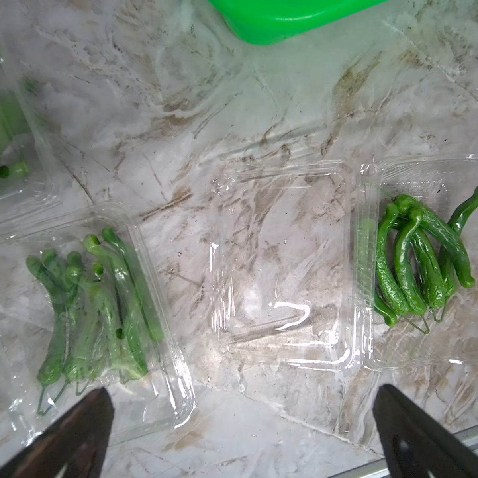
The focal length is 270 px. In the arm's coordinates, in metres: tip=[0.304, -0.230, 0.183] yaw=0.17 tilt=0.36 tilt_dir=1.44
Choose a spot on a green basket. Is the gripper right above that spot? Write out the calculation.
Green basket: at (263, 22)
Going straight down, the gripper lands at: (225, 279)
Gap right in the picture ≈ 0.021 m
Gap up in the picture ≈ 0.163 m
Picture right, in the arm's axes = (cos(yaw), sin(yaw)) = (cos(0.17), sin(0.17)) = (0.986, 0.169)
Picture up, in the arm's axes = (-sin(yaw), cos(yaw)) = (-0.169, 0.986)
Move = gap right · picture right + gap up · picture up = 0.021 · (0.986, 0.169) + 0.163 · (-0.169, 0.986) = (-0.007, 0.164) m
New position = tip + move = (0.304, -0.230) + (-0.007, 0.164) = (0.297, -0.066) m
Distance to move = √((-0.007)² + 0.164²) = 0.164 m
Lined up (within 0.02 m)? 0.164 ≥ 0.02, so no
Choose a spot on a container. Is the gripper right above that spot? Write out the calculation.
Container: at (441, 180)
Going straight down, the gripper lands at: (225, 279)
Gap right in the picture ≈ 0.218 m
Gap up in the picture ≈ 0.089 m
Picture right, in the arm's axes = (cos(yaw), sin(yaw)) = (cos(0.17), sin(0.17)) = (0.986, 0.169)
Picture up, in the arm's axes = (-sin(yaw), cos(yaw)) = (-0.169, 0.986)
Move = gap right · picture right + gap up · picture up = 0.218 · (0.986, 0.169) + 0.089 · (-0.169, 0.986) = (0.200, 0.125) m
New position = tip + move = (0.304, -0.230) + (0.200, 0.125) = (0.504, -0.105) m
Distance to move = √(0.200² + 0.125²) = 0.236 m
Lined up (within 0.02 m)? 0.236 ≥ 0.02, so no
